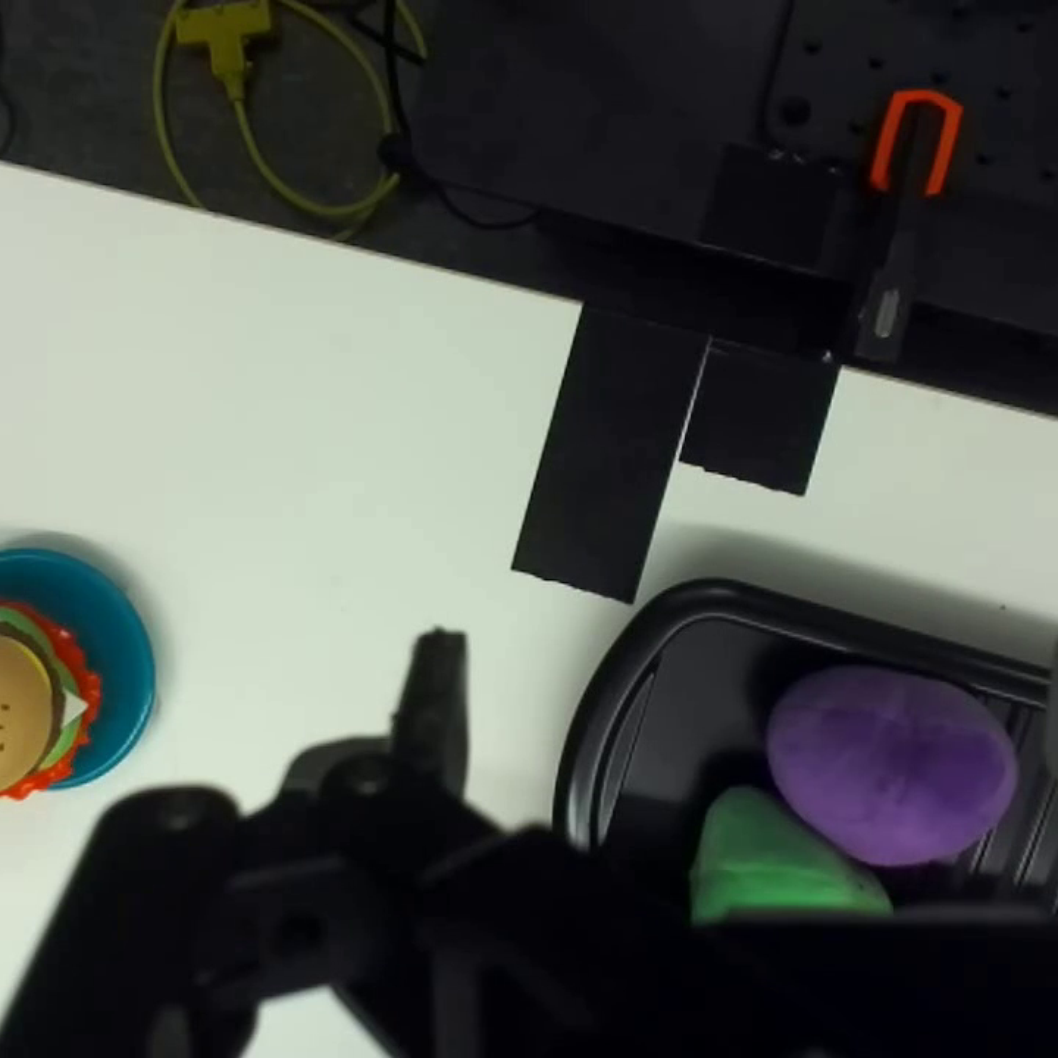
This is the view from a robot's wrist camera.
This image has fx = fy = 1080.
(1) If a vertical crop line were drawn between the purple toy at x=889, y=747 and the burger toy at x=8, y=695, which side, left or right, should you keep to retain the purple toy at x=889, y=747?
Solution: right
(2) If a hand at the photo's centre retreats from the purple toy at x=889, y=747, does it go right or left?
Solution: left
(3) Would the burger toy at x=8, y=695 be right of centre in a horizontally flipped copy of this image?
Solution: yes
